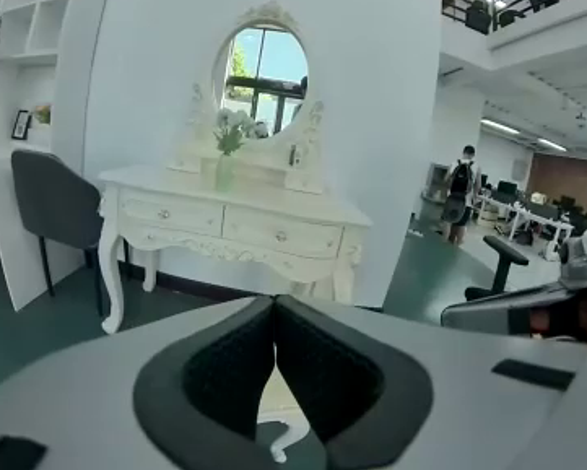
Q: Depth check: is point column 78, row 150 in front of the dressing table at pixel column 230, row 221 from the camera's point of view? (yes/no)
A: No.
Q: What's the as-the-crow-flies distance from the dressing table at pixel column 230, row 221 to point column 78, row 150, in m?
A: About 1.075 meters.
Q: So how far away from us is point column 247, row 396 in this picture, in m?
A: About 0.097 meters.
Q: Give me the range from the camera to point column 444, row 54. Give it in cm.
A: About 237.6 centimeters.
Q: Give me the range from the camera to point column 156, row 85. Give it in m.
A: About 0.940 meters.
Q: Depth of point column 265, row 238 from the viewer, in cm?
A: About 81.4 centimeters.
